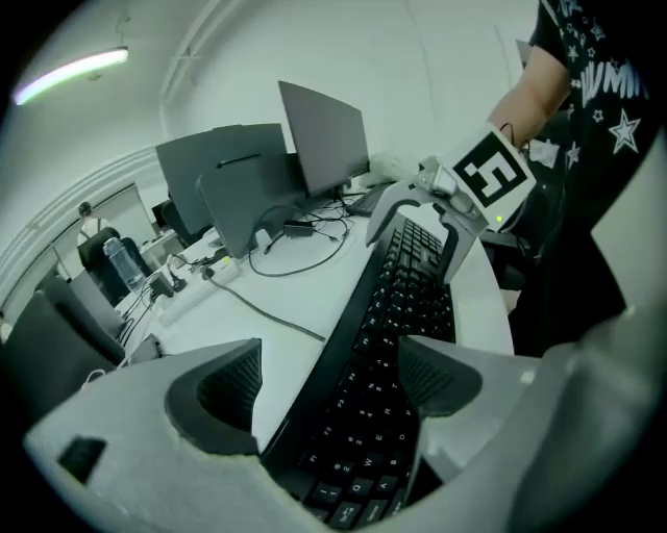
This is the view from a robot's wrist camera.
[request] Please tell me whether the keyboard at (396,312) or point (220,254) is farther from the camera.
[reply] Point (220,254)
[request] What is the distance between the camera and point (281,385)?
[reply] 15.6 centimetres
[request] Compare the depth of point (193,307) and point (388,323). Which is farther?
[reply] Point (193,307)
